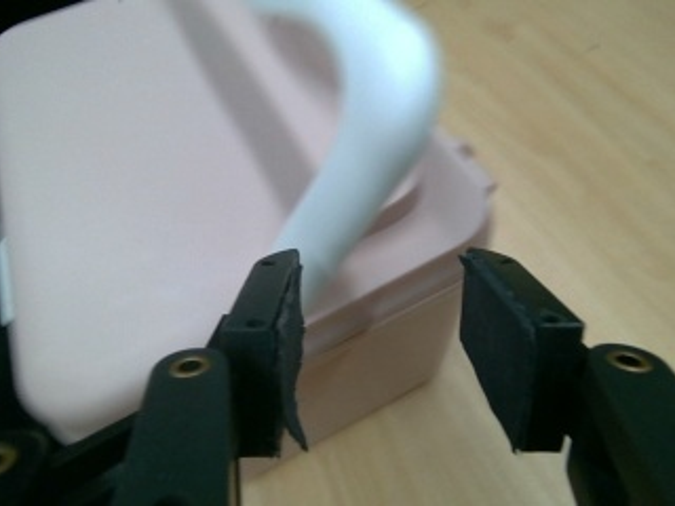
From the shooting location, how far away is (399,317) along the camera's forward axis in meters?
0.169

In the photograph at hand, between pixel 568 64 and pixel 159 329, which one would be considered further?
pixel 568 64

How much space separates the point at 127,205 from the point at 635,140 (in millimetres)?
355

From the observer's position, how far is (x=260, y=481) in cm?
24.1

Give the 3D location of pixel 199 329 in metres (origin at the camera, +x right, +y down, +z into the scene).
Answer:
(-0.045, 0.025, 0.149)

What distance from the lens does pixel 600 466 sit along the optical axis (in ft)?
0.205

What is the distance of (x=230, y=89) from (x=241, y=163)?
0.138 ft

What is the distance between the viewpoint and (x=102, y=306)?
0.526 feet

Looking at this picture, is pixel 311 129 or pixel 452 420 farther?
pixel 452 420

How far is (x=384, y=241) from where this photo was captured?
0.160 meters

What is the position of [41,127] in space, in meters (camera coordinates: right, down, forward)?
(-0.136, -0.058, 0.211)

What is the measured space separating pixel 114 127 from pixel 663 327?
313 mm

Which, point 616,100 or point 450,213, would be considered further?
point 616,100

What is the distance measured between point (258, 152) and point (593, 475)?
162 mm

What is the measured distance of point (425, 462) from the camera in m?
0.238

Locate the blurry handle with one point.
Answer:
[363,159]

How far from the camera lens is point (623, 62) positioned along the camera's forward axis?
39.0cm

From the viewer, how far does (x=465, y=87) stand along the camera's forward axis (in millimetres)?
389
